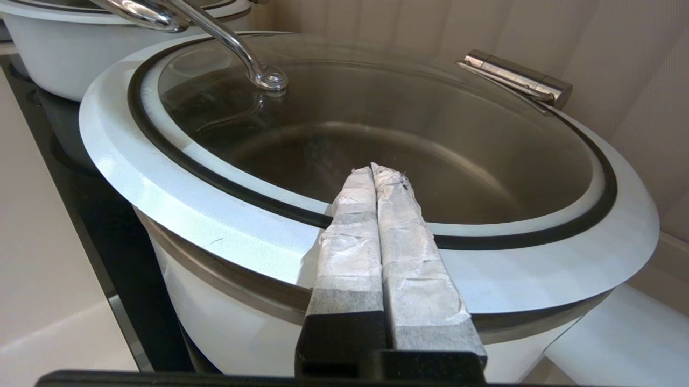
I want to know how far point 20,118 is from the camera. About 16 in
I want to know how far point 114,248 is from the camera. About 11 in
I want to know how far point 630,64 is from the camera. About 12 in
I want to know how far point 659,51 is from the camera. About 12 in
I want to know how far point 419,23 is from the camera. About 18 in
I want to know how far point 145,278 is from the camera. About 10 in
